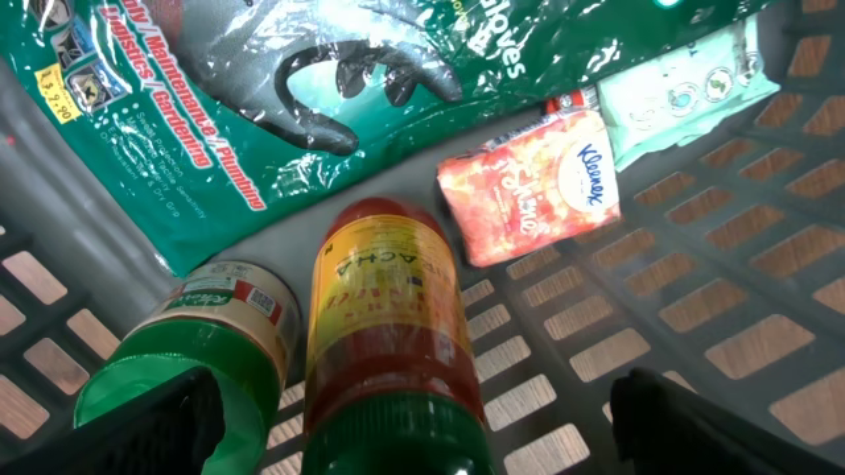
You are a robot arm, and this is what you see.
Shift the hand to face the bottle near (394,408): how much over and up or down? left by 0.5 centimeters and down by 0.3 centimeters
Where's the smaller red-and-white packet near (532,193) relative to the claw, left or right? right
Tell the distance of the fingers tips to the green lid near (365,442). 1.6 centimeters
Determine if the end effector, advanced 20 centimeters along its pointing direction, would still be short of the smaller red-and-white packet near (532,193). Return a boolean. false
Quick one: in the hand's frame, is the smaller red-and-white packet near (532,193) up or down from the tool line, and how far? up by 0.3 centimeters
